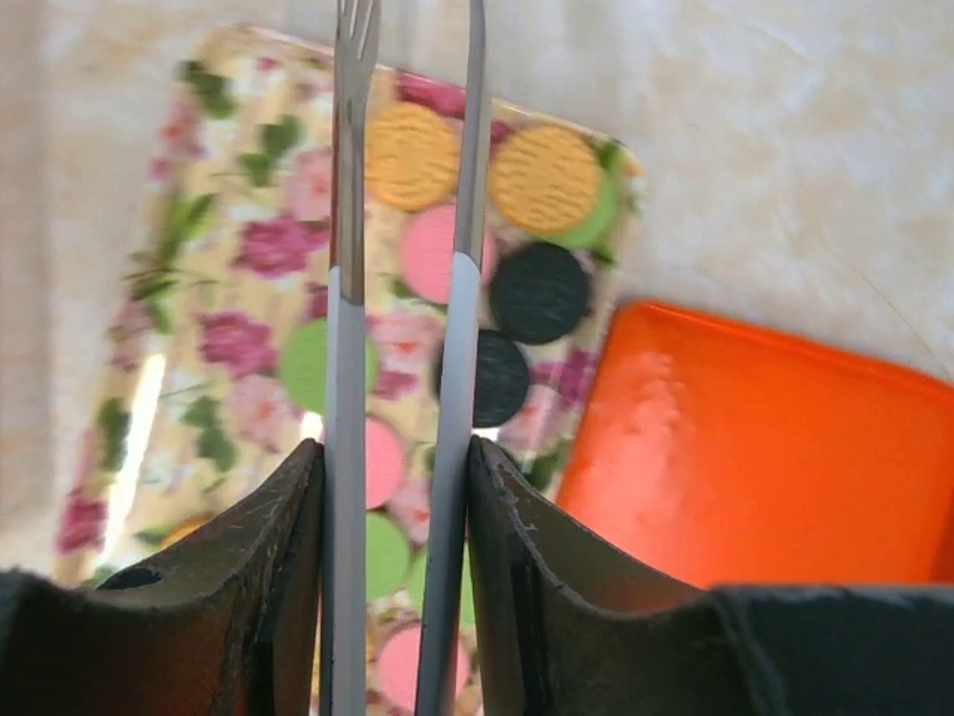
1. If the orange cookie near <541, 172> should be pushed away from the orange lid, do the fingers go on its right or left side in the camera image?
Right.
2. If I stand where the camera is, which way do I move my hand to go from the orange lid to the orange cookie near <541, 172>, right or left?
Left.
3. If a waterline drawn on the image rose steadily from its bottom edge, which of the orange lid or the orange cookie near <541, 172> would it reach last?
The orange cookie.
